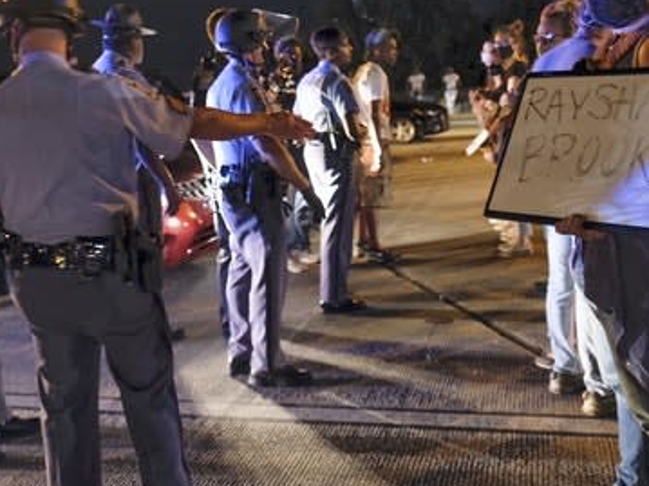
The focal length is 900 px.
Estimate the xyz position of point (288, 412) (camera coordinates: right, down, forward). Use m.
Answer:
(-0.19, 0.88, 4.66)

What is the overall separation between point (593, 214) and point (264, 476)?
1.95 metres

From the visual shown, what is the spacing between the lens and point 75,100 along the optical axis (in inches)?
115

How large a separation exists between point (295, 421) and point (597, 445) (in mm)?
1452

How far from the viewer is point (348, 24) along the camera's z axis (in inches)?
1770

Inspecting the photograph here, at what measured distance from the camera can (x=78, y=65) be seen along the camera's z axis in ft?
12.3

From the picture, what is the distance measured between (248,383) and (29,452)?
4.16ft

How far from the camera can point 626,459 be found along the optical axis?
3333 millimetres

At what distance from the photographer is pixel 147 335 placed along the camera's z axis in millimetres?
3157

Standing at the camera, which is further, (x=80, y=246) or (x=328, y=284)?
(x=328, y=284)

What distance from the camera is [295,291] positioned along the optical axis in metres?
7.35

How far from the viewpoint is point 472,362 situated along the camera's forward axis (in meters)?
5.25

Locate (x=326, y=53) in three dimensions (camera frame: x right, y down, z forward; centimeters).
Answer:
(1, -139, 659)

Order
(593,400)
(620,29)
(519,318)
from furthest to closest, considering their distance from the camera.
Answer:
(519,318) → (593,400) → (620,29)

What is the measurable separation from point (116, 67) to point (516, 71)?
11.6 ft

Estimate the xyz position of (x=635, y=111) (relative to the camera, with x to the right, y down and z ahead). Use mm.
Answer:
(924, -392, 2679)

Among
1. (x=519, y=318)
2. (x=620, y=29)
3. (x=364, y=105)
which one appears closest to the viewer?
(x=620, y=29)

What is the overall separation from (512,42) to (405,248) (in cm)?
220

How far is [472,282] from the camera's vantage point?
7.17 metres

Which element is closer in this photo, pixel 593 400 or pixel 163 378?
pixel 163 378

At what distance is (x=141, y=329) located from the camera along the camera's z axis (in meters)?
3.14

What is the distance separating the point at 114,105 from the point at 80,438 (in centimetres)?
122

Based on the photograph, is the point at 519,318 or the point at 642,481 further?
the point at 519,318
